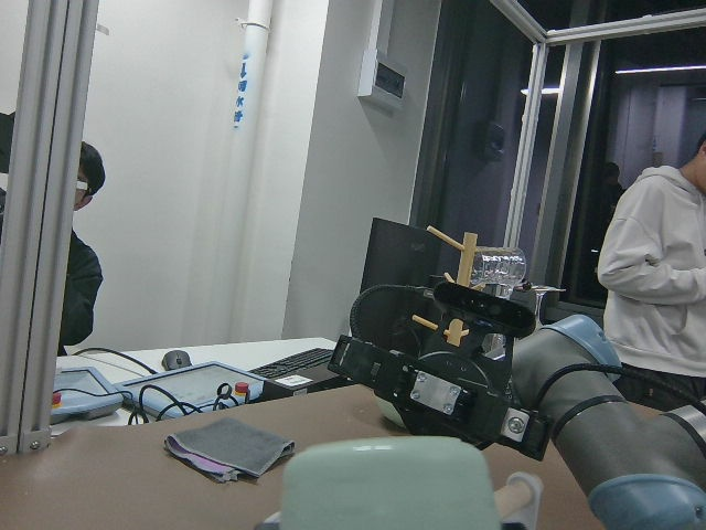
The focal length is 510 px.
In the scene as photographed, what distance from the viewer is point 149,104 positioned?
262.2cm

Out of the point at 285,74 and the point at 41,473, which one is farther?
the point at 285,74

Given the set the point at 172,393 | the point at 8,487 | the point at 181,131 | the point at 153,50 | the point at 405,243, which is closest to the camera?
the point at 8,487

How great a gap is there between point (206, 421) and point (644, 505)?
578 mm

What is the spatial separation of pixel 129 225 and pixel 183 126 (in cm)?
61.3

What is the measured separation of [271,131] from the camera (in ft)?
8.80

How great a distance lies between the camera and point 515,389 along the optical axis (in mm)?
508

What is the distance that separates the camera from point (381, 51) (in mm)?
2729

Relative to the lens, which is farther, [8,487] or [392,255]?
[392,255]

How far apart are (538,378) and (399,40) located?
282.0cm

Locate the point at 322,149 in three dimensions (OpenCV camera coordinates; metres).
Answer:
(-0.157, -0.603, 2.616)

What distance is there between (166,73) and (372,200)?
128.7cm

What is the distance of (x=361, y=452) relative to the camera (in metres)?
0.14

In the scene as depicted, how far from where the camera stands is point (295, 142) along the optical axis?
2.59 metres

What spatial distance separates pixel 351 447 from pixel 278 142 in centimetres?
263.8

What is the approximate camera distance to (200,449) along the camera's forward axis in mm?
645

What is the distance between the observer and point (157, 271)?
2.80m

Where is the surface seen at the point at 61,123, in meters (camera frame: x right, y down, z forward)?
(-0.318, -0.158, 0.557)

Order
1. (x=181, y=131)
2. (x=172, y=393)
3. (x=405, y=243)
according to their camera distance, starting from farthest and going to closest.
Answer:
1. (x=181, y=131)
2. (x=405, y=243)
3. (x=172, y=393)

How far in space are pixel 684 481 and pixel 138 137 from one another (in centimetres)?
272.4

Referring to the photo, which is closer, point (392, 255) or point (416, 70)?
point (392, 255)

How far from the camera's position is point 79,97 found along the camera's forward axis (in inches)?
22.29

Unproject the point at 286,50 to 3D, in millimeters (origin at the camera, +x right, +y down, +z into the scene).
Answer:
(-344, -1114, 2626)
